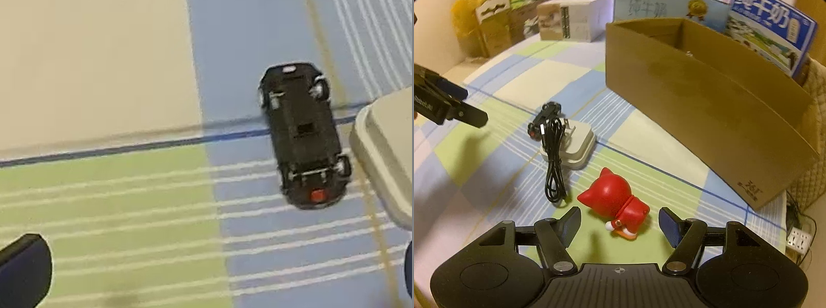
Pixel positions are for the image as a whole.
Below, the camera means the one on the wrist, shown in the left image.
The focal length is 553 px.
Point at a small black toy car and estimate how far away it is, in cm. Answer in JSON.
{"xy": [306, 135], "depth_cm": 24.3}
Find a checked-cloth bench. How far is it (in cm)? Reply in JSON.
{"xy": [68, 8], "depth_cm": 29.6}
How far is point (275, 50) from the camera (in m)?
0.29
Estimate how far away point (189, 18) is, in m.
0.30
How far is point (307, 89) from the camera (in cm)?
25.2
